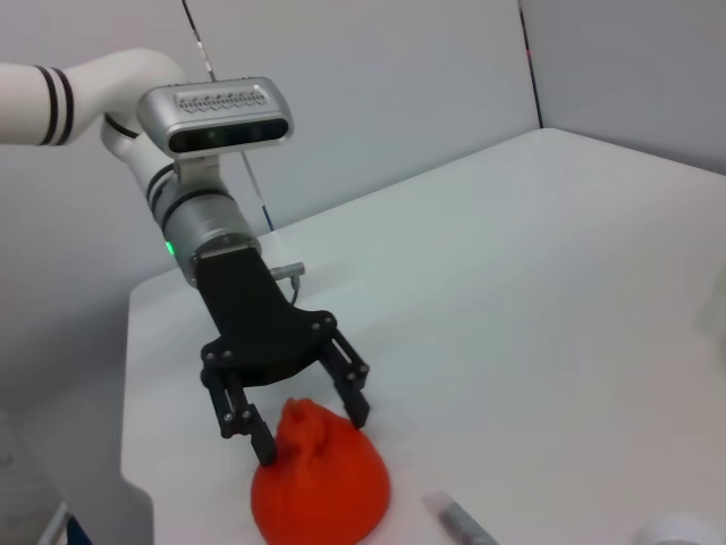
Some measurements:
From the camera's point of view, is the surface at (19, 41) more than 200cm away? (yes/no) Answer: no
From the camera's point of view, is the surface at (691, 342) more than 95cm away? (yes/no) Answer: no
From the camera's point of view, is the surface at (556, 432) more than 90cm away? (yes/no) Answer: no
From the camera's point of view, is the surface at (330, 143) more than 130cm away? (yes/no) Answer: no
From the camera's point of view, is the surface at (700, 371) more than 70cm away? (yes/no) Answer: no
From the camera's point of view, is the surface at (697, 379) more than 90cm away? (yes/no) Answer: no
